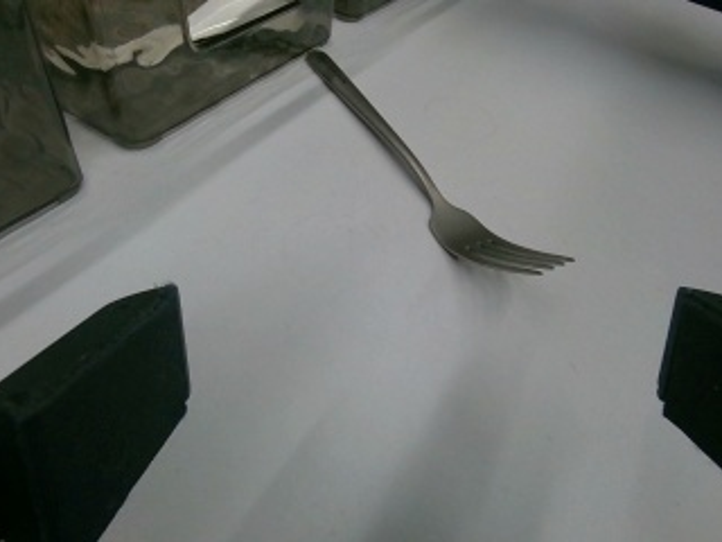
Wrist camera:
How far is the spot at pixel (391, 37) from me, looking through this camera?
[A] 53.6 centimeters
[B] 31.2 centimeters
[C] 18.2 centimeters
[B]

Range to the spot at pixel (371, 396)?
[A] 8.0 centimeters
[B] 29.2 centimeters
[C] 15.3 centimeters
[C]

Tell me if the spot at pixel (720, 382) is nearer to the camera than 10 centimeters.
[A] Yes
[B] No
[A]

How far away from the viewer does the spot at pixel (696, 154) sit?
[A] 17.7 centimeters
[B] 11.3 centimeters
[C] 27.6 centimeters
[C]

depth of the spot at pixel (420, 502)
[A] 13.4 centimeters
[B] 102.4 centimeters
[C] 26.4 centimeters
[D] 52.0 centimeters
[A]

